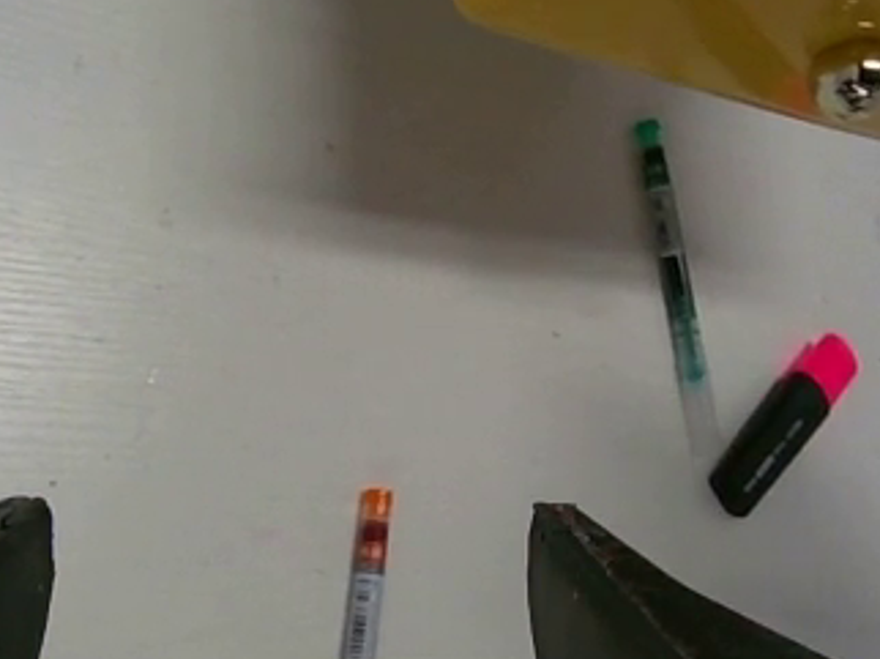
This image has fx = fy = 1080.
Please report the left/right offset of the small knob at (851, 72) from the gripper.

Looks like 149 millimeters to the right.

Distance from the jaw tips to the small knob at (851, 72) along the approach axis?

It's 174 millimeters.

